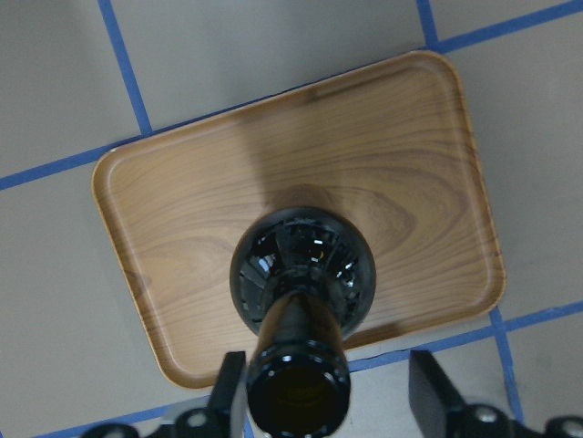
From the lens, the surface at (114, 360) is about 386 mm away.
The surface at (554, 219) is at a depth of 350 mm.
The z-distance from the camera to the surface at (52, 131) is 354 mm.
